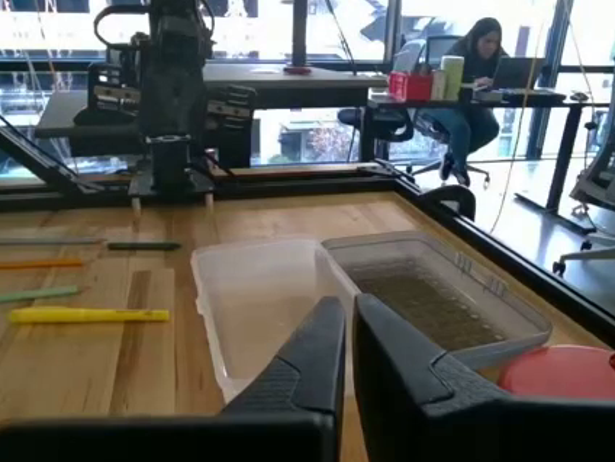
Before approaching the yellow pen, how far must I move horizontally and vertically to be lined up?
Left by 24.2 cm, down by 15.4 cm.
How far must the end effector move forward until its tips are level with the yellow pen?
26.2 cm.
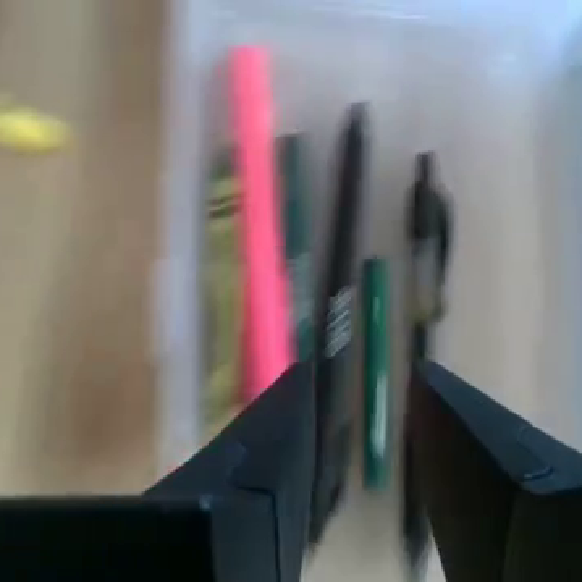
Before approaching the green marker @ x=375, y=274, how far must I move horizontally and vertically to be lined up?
Right by 1.1 cm, up by 0.3 cm.
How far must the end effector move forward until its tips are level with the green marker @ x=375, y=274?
6.2 cm.
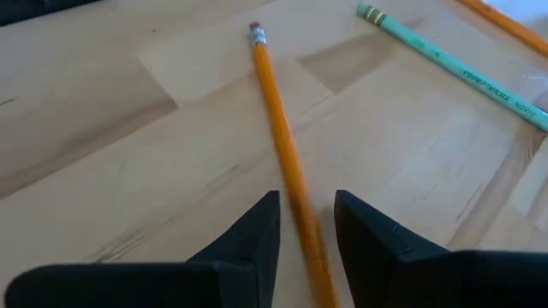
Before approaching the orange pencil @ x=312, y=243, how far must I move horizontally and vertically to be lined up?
Right by 0.2 cm, down by 1.2 cm.
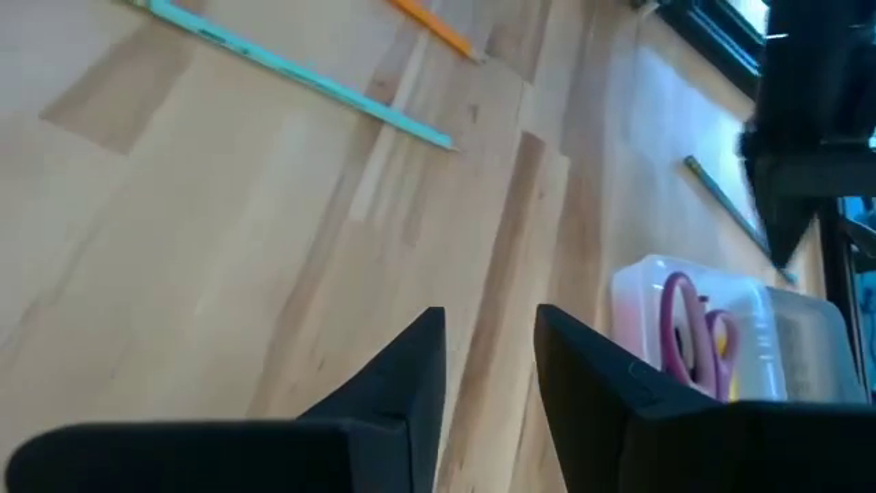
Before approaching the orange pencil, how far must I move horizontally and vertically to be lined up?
Left by 0.1 cm, up by 7.9 cm.
